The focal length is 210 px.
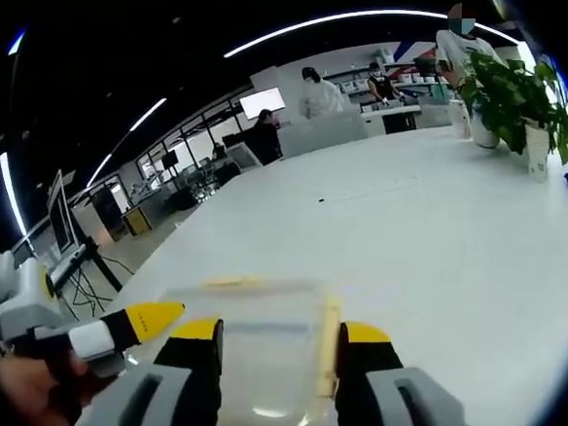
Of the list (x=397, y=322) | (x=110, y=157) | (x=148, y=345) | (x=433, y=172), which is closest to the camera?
(x=397, y=322)

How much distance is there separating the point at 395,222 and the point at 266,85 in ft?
16.637

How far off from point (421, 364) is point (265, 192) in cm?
58.3

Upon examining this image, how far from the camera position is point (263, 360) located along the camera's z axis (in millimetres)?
145

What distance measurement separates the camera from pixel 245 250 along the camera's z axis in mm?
352

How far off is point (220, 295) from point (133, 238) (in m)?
5.316

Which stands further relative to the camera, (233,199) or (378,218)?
(233,199)

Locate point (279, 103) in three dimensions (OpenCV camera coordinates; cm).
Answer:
(-5.4, -161.2, 271.1)

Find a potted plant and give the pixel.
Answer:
(514, 87)

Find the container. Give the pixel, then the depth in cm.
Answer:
(266,364), 14.0 cm

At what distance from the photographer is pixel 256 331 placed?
17.6cm

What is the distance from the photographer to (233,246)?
1.255 feet

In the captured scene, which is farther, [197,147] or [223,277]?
[197,147]

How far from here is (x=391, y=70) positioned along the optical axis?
131.79 inches

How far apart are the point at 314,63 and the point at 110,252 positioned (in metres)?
6.810

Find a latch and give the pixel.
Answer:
(330, 350)

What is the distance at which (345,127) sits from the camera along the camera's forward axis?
2.991 ft

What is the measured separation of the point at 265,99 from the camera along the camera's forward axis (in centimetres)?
262.8

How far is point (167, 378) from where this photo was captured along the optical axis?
4.3 centimetres

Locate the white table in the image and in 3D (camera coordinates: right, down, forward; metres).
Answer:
(432,228), at (0.203, 0.017, 0.227)

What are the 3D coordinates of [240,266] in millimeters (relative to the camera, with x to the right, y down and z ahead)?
(-69, 84, 315)
